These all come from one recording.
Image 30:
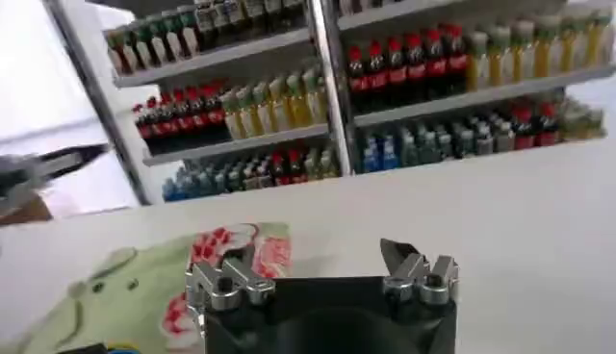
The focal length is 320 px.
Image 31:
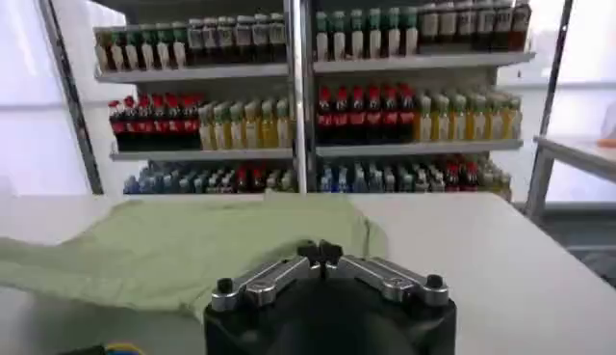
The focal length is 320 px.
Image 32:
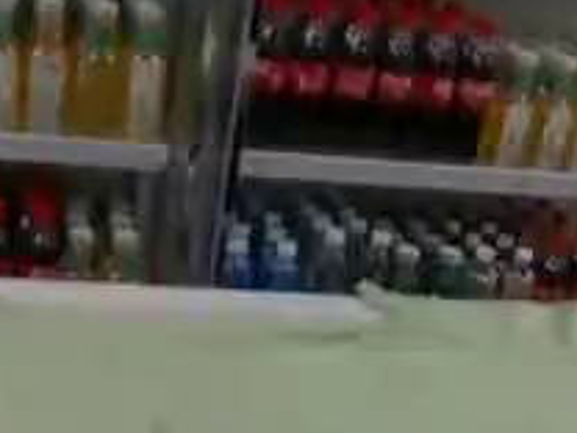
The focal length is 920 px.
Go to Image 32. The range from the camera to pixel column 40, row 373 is 21.0 inches.
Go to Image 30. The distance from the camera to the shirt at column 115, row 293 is 17.0 inches.
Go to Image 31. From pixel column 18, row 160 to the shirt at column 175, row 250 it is 100.7 inches.
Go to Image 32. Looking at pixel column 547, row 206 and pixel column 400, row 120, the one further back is pixel column 547, row 206.
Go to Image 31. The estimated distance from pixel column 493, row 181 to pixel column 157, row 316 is 56.6 inches.
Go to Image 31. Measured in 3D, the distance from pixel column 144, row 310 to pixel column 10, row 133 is 104.4 inches.
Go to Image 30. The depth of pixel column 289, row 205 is 21.8 inches.
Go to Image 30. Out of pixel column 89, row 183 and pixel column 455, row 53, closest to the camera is pixel column 455, row 53.
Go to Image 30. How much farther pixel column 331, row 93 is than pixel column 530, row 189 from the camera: 27.6 inches.
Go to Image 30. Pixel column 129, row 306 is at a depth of 15.6 inches.
